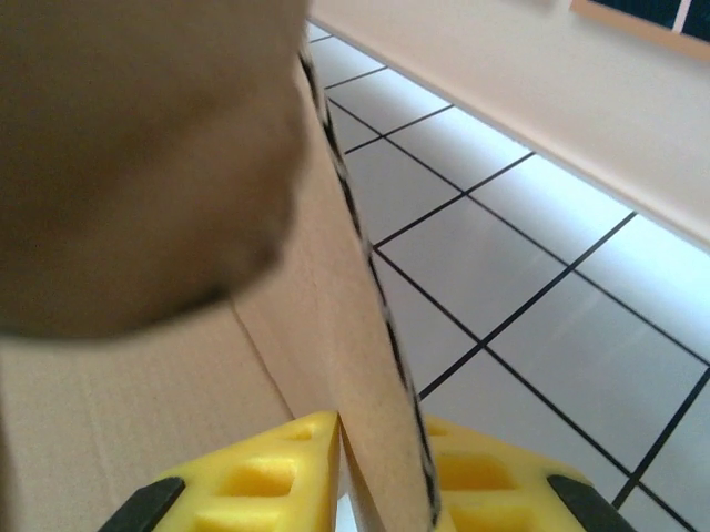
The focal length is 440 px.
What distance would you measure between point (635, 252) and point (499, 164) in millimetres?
129

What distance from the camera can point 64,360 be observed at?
24.3 centimetres

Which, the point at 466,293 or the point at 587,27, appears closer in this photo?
the point at 466,293

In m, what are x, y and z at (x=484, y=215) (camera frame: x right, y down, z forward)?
(0.101, -0.043, 0.341)

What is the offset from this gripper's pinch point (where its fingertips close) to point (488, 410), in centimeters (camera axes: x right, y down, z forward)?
(7.1, 4.2, 14.6)

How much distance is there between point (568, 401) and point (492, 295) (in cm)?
7.9

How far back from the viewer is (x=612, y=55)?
1.147 ft

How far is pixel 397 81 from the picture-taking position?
1.547ft

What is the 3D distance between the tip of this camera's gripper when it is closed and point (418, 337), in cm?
17.7

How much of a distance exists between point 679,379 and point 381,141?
0.28 metres

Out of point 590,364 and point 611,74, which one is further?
point 611,74

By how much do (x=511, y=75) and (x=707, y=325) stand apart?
0.905ft

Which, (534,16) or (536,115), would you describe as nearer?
(534,16)

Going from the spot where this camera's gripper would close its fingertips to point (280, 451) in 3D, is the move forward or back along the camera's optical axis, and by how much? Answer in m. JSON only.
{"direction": "back", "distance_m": 0.022}

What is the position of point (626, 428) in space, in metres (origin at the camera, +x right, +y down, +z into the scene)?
(0.148, 0.086, 0.236)

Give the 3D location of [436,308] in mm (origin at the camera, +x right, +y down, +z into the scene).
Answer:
(52, 24, 281)

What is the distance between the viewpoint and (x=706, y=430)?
23.8 centimetres

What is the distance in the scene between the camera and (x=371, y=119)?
0.42 m

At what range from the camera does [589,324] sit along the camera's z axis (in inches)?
10.99

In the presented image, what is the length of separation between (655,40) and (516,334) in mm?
251

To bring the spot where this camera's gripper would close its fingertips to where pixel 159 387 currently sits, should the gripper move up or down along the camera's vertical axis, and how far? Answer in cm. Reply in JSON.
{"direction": "down", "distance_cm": 2.9}

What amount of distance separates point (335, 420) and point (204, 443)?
16.5cm

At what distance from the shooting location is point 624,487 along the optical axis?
21.7cm

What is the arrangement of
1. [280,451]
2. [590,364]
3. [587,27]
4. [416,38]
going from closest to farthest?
[280,451] → [590,364] → [587,27] → [416,38]

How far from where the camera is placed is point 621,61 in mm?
346

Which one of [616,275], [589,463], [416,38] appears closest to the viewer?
[589,463]

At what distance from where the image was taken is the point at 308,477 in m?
0.06
